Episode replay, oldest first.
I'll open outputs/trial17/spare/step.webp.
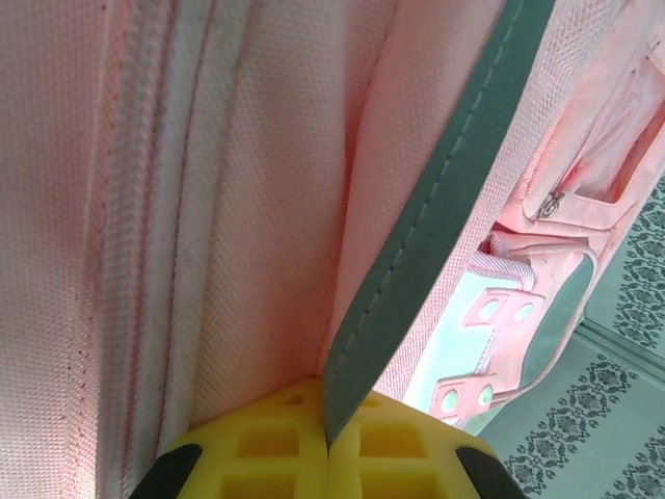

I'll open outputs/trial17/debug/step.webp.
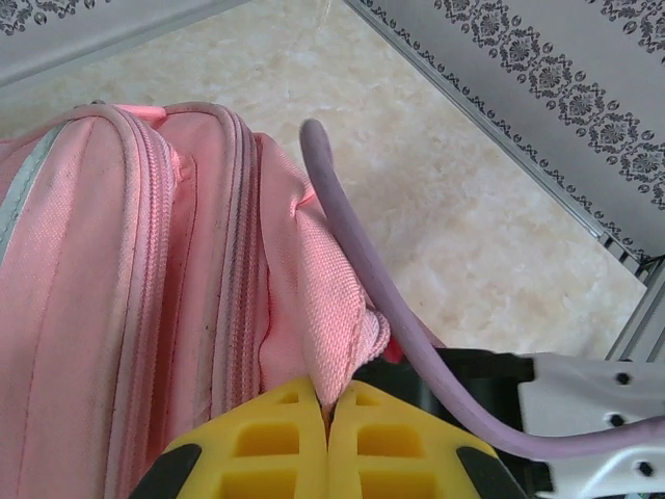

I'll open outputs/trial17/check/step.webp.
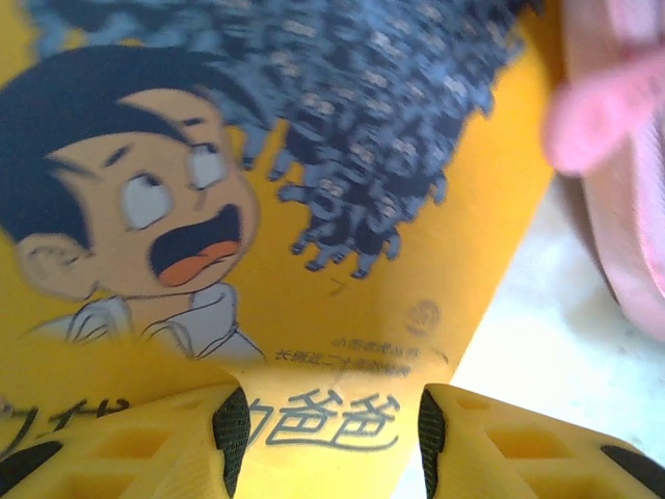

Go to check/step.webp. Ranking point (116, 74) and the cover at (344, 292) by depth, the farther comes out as the cover at (344, 292).
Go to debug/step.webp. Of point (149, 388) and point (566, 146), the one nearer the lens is point (149, 388).
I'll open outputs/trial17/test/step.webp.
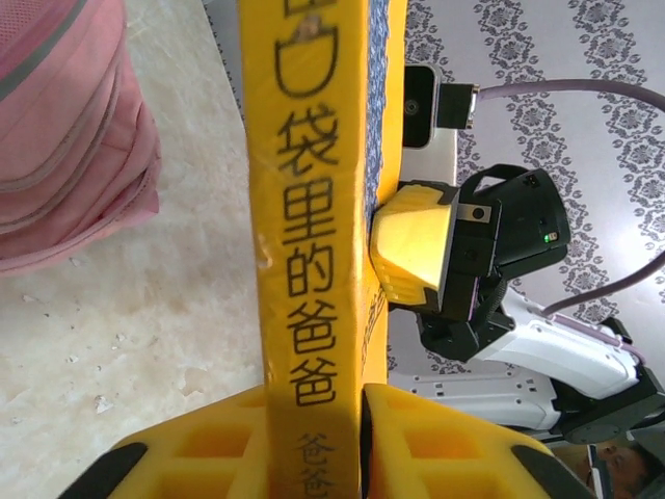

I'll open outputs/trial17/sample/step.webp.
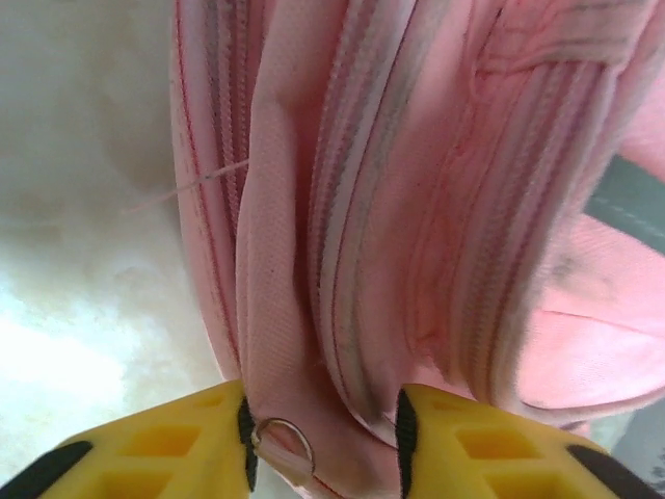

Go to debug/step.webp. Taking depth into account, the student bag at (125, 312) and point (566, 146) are 0.69 m apart.
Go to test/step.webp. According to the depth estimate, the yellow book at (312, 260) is 0.05 m from the camera.
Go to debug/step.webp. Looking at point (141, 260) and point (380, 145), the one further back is point (380, 145).
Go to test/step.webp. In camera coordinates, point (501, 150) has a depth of 0.71 m.
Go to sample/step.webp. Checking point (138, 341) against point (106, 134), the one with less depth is point (106, 134).
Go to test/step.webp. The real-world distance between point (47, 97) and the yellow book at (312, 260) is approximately 0.27 m.
